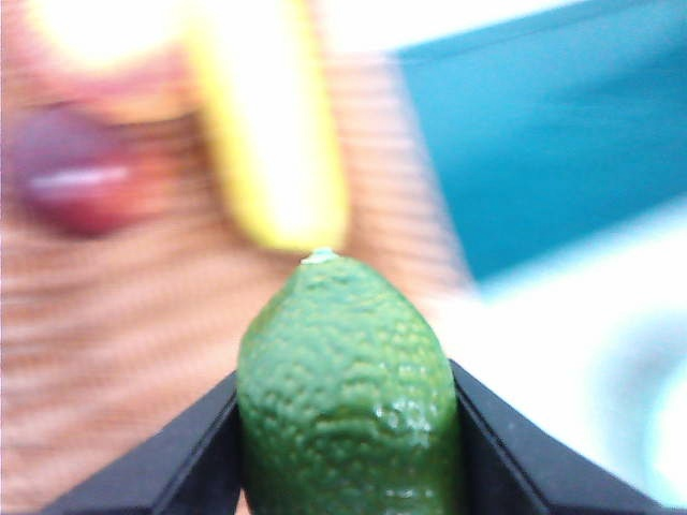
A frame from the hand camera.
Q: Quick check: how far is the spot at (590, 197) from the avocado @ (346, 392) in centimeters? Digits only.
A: 27.9
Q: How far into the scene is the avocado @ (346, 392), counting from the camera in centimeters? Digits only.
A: 8.3
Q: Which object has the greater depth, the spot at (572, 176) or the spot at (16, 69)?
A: spot at (572, 176)
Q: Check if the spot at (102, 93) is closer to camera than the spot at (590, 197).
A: Yes.
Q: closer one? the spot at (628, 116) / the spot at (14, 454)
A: spot at (14, 454)
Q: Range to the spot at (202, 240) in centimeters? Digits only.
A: 26.2
